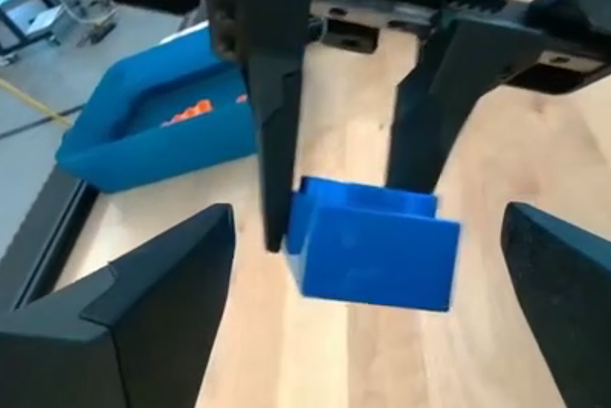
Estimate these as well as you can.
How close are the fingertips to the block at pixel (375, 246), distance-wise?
Something like 0.4 centimeters.

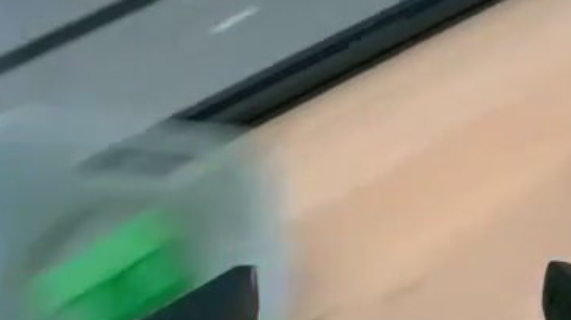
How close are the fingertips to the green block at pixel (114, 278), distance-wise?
Something like 16.3 centimeters.

